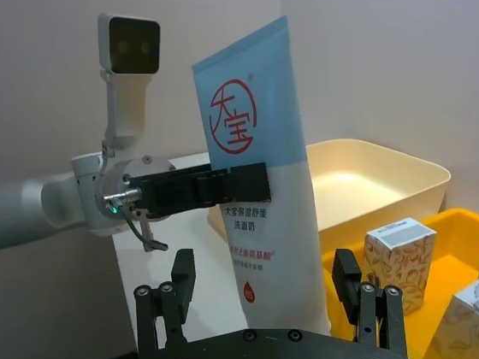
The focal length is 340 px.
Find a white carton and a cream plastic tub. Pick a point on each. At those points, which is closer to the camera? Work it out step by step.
White carton: pixel (398, 248), depth ≈ 31.3 cm
Cream plastic tub: pixel (369, 185), depth ≈ 65.6 cm
Comparison: 31.3 < 65.6
Closer to the camera: white carton
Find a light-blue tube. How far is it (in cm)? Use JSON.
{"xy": [245, 88], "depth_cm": 16.1}
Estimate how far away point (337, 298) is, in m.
0.310
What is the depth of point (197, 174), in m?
0.176
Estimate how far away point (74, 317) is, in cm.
90.3
